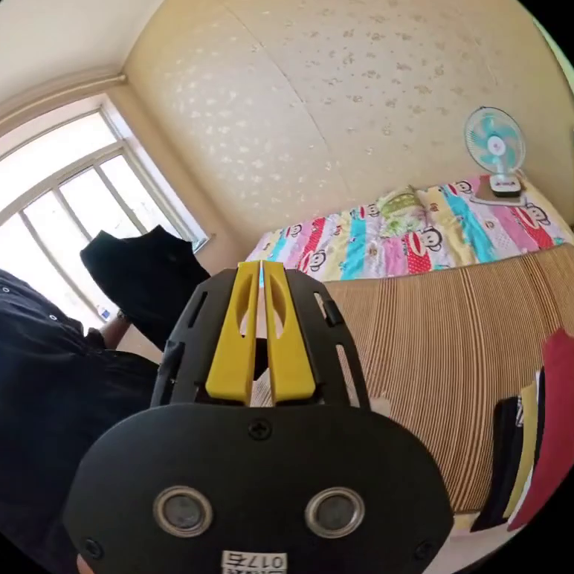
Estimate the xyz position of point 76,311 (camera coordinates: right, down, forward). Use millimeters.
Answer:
(-1715, 249, 1141)

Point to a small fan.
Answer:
(495, 146)

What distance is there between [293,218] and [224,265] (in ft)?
2.856

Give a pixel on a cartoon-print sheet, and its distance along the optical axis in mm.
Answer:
(363, 243), 1198 mm

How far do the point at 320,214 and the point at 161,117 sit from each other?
196.0cm

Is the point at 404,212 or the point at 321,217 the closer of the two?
the point at 404,212

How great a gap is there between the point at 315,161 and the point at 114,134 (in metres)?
2.186

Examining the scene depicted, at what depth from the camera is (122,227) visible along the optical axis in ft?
4.898

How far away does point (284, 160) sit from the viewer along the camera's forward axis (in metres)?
1.489

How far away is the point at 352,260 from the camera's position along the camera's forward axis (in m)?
1.140

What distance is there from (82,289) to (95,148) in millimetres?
1481

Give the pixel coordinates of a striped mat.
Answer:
[468,336]

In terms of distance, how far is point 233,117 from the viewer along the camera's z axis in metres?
1.326

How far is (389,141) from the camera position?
1.105m

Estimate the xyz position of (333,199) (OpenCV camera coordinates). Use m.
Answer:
(0.392, -0.696, 1.582)

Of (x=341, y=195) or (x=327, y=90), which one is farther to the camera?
(x=341, y=195)

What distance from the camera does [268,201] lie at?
6.008 ft

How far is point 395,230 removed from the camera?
111.4 centimetres

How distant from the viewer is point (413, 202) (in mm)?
1094

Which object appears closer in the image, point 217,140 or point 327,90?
point 327,90
